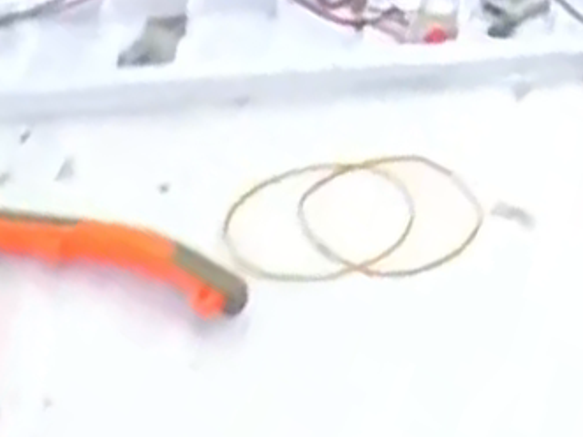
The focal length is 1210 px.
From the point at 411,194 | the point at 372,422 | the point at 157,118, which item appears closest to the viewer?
the point at 372,422

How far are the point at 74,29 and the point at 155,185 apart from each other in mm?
108

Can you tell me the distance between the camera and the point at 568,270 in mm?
412

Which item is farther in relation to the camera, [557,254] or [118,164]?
[118,164]

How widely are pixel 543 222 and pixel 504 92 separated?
3.08 inches

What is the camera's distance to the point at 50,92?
20.57 inches

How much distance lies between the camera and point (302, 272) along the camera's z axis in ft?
1.414

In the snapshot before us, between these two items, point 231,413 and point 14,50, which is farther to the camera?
point 14,50

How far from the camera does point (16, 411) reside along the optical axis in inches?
16.01

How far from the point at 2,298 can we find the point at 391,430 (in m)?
0.146

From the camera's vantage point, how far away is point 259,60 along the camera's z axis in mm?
514

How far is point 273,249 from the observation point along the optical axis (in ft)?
1.435

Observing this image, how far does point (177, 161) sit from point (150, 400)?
111 millimetres

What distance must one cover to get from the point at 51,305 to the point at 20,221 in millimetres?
43

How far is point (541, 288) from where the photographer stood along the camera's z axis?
410mm

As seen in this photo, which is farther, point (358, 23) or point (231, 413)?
point (358, 23)

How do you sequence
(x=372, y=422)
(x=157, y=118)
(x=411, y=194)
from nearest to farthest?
(x=372, y=422) → (x=411, y=194) → (x=157, y=118)

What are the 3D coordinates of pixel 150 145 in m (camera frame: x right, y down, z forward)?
(-0.055, -0.029, 0.487)

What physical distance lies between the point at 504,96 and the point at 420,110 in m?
0.035

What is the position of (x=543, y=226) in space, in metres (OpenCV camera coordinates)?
(0.090, 0.003, 0.428)

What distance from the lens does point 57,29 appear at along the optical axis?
0.545m

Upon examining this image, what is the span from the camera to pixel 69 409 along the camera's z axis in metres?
0.405

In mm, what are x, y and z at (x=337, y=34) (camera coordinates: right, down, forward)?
(19, -78, 514)
